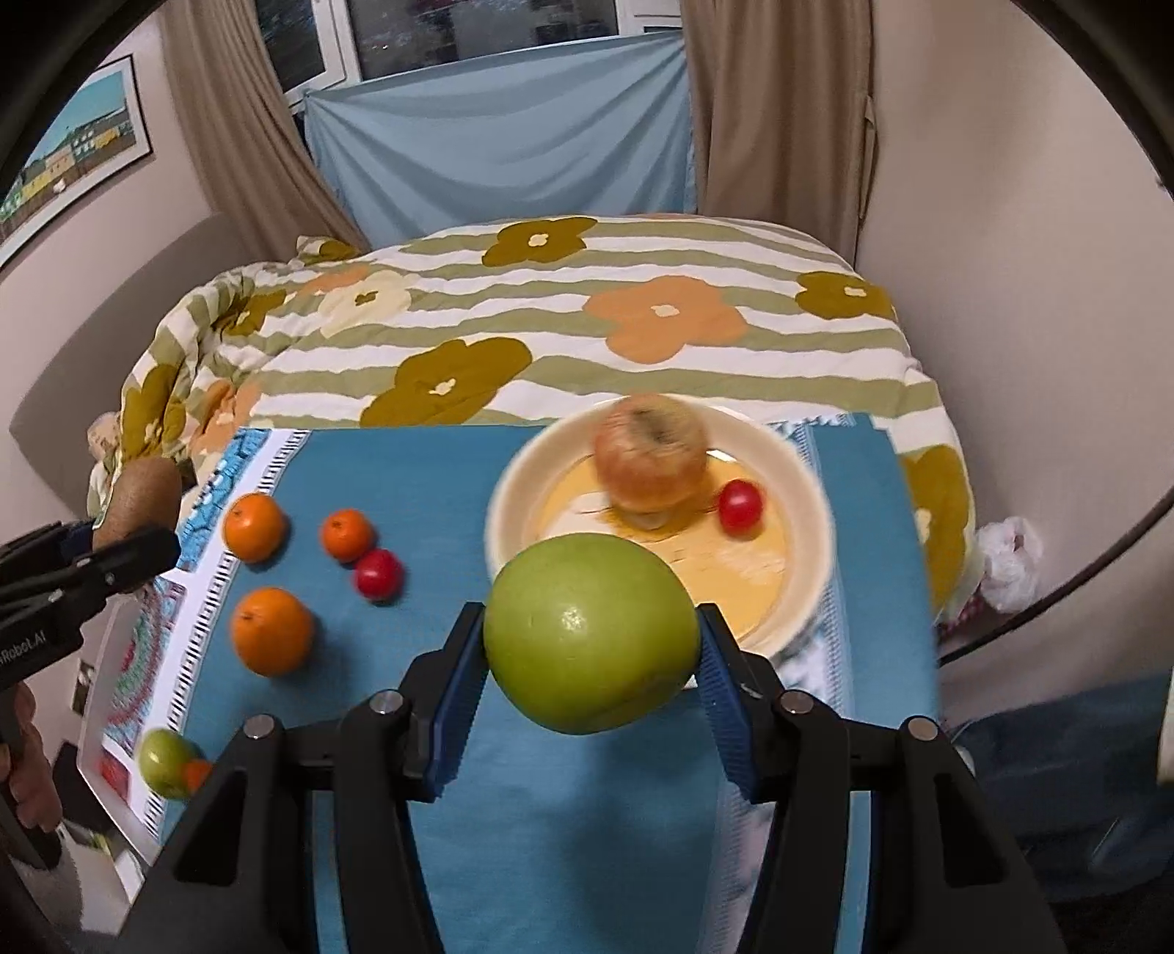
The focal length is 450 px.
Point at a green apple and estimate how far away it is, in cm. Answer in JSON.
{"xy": [593, 637], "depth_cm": 9.0}
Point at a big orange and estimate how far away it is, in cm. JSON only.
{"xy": [271, 627], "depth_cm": 21.9}
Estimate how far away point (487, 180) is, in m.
1.194
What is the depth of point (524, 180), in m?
1.197
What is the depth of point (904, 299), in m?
0.840
